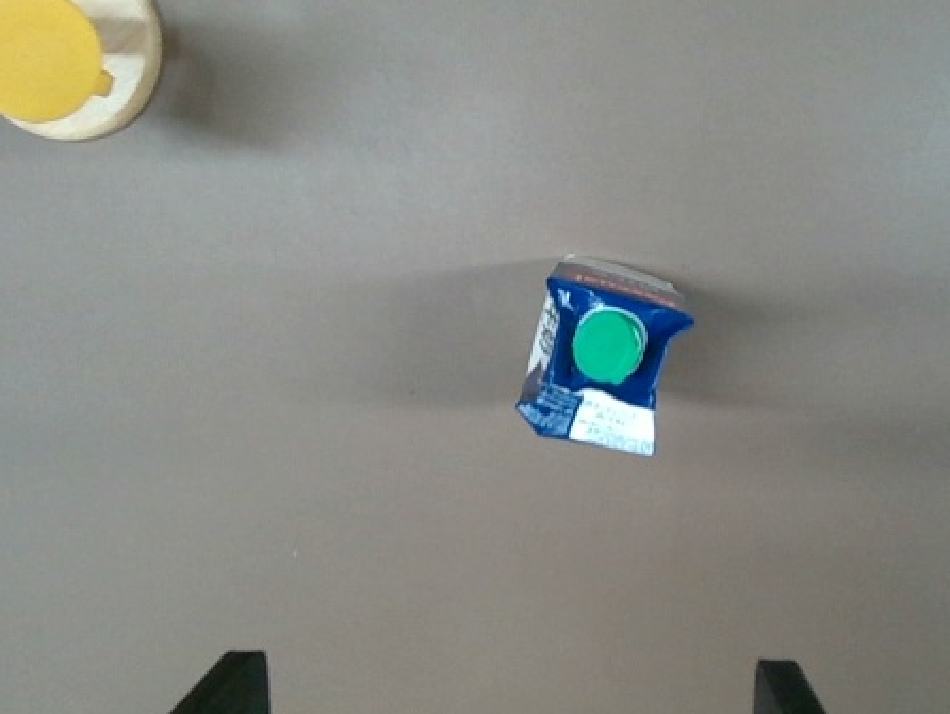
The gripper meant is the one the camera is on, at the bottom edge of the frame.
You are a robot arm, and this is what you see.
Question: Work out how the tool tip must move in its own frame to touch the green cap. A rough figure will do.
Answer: 3 centimetres right, 7 centimetres up, 20 centimetres forward

